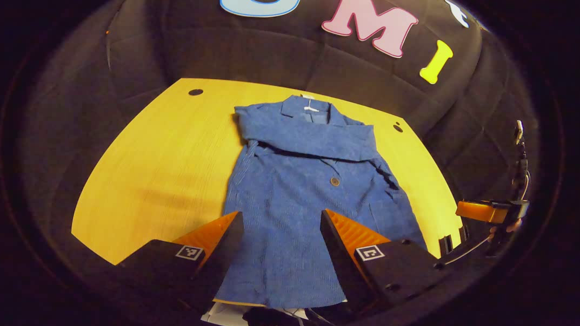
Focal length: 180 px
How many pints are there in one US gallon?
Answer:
8 pints
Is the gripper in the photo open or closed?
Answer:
Open
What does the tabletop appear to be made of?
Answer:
Light wood or wood-look laminate
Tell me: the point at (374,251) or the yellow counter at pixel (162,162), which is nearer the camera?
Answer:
point at (374,251)
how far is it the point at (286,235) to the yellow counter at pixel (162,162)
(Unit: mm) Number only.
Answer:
293
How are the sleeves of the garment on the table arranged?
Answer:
Folded across the front
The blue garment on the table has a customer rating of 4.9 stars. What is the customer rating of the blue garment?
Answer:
The blue garment is rated 4.9 stars.
